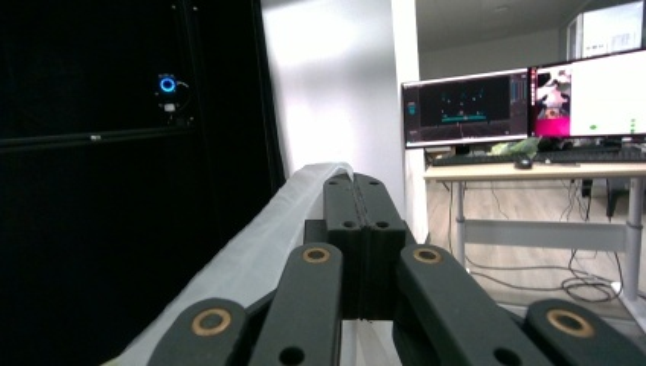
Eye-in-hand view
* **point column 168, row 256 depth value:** 141.9 cm
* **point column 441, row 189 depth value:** 383.4 cm
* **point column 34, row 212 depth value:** 100.6 cm
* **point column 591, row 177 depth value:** 121.3 cm
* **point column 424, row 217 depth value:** 237.2 cm
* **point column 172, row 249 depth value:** 143.8 cm
